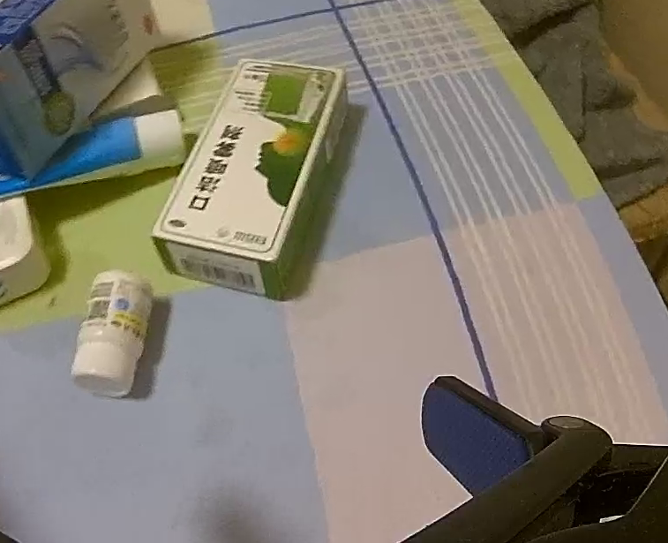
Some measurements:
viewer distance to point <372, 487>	246 mm.
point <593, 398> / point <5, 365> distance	260 mm.
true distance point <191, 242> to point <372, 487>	124 mm.
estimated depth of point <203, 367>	274 mm.
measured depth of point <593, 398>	261 mm.
